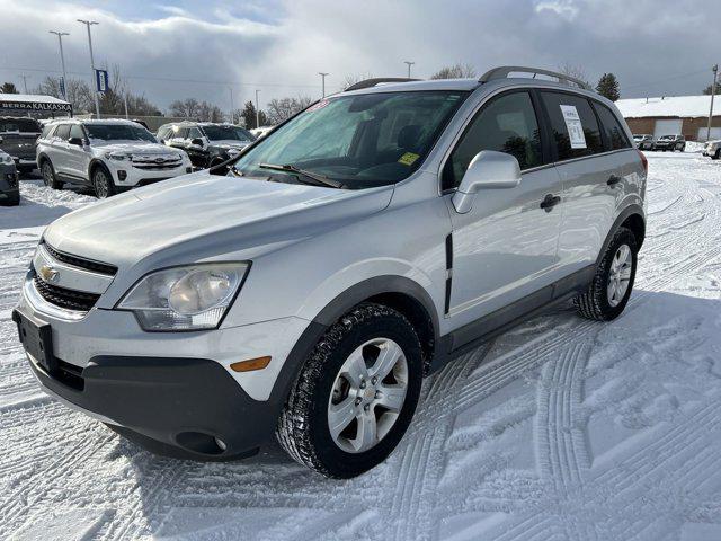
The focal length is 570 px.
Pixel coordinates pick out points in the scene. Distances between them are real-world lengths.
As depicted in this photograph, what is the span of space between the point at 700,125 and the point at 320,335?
71.5 meters

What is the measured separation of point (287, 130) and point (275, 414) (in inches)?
85.7

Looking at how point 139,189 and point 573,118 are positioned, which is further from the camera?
point 573,118

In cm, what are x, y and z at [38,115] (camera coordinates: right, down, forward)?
(-2133, -1027, 3812)

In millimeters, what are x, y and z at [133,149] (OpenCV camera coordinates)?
(-4465, -2382, 11305)

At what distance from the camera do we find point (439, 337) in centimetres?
287

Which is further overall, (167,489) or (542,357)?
(542,357)

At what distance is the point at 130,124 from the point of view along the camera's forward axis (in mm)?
12688

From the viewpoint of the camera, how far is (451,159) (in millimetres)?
2896

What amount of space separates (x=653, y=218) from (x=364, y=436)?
8465mm

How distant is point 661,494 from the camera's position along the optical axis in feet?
8.13

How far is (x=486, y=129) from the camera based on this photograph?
10.4ft

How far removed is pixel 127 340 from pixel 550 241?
8.32ft

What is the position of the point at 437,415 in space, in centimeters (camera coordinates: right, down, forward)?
(42, 78, 311)

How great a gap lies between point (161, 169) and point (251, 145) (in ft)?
27.4

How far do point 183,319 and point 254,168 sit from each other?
60.9 inches

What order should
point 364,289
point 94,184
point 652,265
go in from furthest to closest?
point 94,184 > point 652,265 > point 364,289

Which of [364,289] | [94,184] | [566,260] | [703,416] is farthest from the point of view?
[94,184]

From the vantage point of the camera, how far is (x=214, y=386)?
80.7 inches

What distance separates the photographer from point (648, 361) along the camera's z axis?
380cm

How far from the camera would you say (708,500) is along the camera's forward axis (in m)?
2.43

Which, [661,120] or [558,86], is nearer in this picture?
[558,86]

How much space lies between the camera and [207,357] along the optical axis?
79.7 inches
